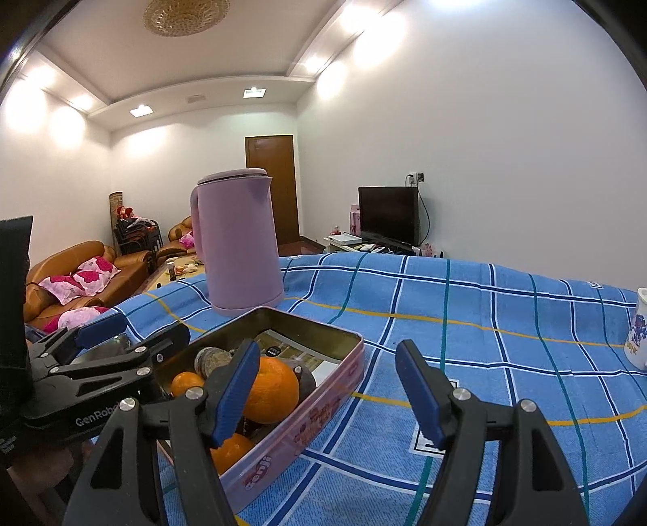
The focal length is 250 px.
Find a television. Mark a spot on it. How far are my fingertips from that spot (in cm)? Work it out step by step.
Where the fingertips would meet: pixel (328, 347), depth ≈ 12.9 cm
Television: pixel (387, 208), depth ≈ 194.9 cm
Forward = object depth − fingertip depth = 194.9 − 12.9 = 182.0 cm
Right of the fingertips ≈ 50.1 cm
Down from the fingertips ≈ -61.2 cm
Distance = √(forward² + right² + down²) = √(182.0² + 50.1² + (-61.2)²) = 198.4 cm
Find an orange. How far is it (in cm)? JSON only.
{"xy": [273, 399], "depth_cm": 14.0}
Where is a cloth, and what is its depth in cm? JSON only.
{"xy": [380, 463], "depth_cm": 14.4}
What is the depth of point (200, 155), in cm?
352.6
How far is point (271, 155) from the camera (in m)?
4.027
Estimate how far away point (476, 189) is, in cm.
126.9
